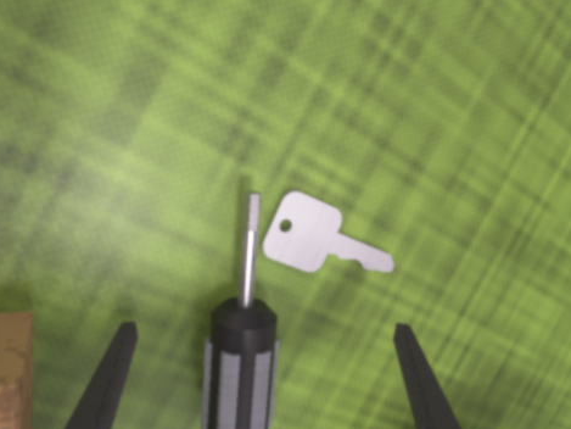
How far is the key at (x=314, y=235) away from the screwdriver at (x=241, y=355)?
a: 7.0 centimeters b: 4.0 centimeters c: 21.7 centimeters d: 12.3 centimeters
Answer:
b
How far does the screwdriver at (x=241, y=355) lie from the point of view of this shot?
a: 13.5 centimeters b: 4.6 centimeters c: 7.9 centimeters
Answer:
a
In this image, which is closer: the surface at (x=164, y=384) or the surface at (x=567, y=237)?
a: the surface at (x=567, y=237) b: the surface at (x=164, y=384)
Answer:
b
